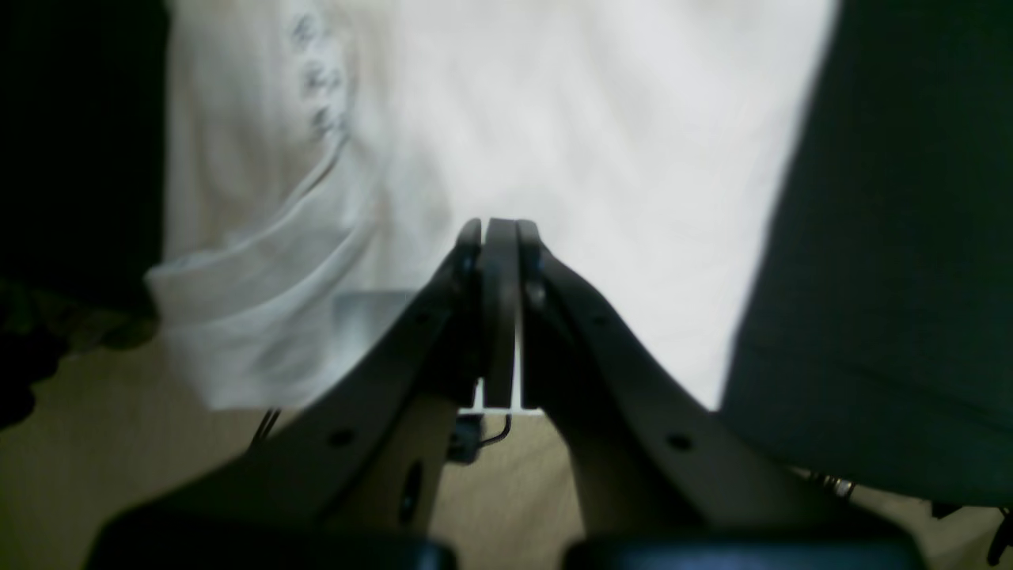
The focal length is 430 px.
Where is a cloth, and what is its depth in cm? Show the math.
Position in the image: (381, 119)
Opposite edges: (166, 204), (772, 204)
Span in pixels = 772 - 166 = 606 px
Real span ~ 24.9 cm
Distance = focal length * real span / span in pixels = 430 * 24.9 / 606 = 17.7 cm
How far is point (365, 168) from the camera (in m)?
0.17
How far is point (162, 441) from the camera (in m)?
0.91
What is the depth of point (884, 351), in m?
0.21
